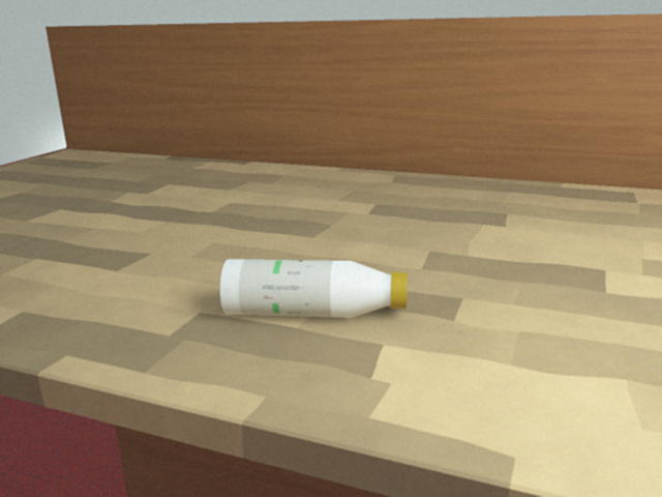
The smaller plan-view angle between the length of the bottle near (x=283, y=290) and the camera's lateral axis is 6°.
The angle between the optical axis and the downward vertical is 69°.
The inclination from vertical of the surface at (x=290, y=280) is 41°.
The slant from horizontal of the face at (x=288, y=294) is 79°.
